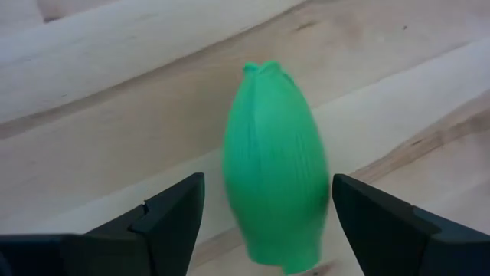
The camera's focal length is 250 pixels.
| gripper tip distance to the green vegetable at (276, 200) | 0.8 cm |
